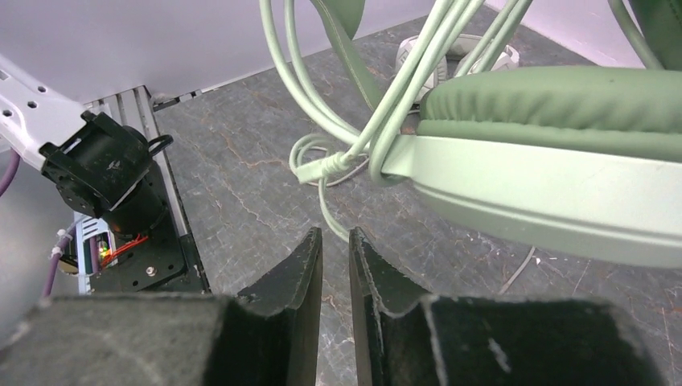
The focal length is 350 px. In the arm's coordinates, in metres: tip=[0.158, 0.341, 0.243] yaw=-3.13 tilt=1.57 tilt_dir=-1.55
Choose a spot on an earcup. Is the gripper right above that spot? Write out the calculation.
Earcup: pixel (588, 108)
Spot straight below the gripper: (351, 365)
Offset right in the image ≈ 0.065 m
Offset up in the image ≈ -0.014 m, after correcting for the viewing angle (in raw pixels, the point is above the landing spot)
Image right, in the arm's axes = (cos(yaw), sin(yaw)) = (cos(-3.13), sin(-3.13)) = (-1.000, -0.012)
Image up, in the arm's axes = (-sin(yaw), cos(yaw)) = (0.012, -1.000)
Move = offset right × image right + offset up × image up = 0.065 × (-1.000, -0.012) + (-0.014) × (0.012, -1.000) = (-0.065, 0.013) m
New position = tip + move = (0.158, 0.341) + (-0.065, 0.013) = (0.093, 0.354) m
Length of the move = √((-0.065)² + 0.013²) = 0.066 m
Lined up (within 0.02 m)? 0.066 ≥ 0.02, so no
